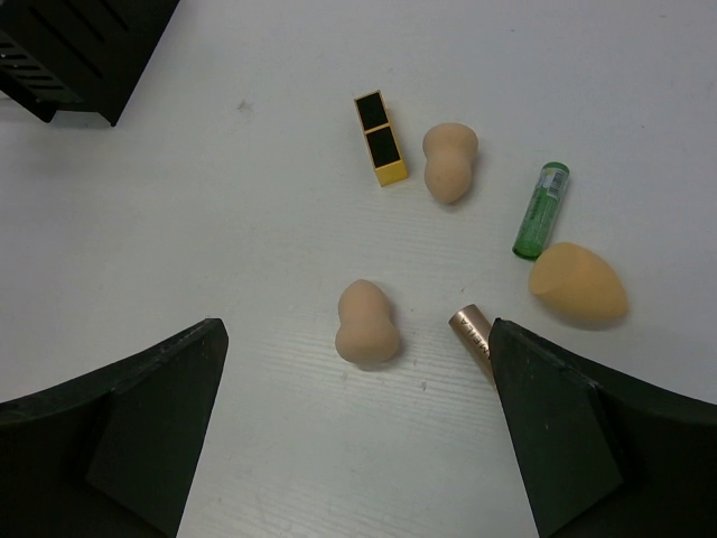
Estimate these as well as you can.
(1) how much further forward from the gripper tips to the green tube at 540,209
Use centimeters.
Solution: About 13.2 cm
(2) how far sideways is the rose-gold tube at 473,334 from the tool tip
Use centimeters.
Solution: 7.0 cm right
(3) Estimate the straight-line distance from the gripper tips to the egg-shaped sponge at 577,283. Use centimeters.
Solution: About 15.4 cm
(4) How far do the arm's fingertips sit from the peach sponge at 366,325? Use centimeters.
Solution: About 11.8 cm
